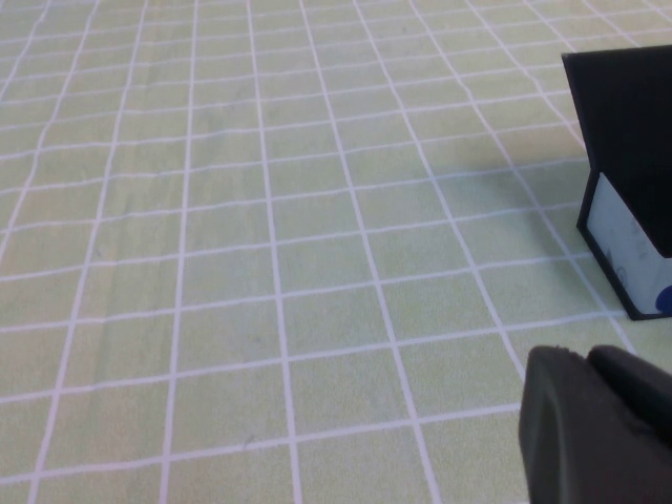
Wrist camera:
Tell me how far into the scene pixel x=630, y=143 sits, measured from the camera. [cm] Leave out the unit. 28.4
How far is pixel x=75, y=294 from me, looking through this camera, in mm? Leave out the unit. 318
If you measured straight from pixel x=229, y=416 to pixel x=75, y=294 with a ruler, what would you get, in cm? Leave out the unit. 11.5
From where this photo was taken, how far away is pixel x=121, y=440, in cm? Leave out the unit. 25.4
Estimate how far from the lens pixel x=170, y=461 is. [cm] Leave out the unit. 24.6
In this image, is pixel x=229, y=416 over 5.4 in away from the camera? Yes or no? Yes
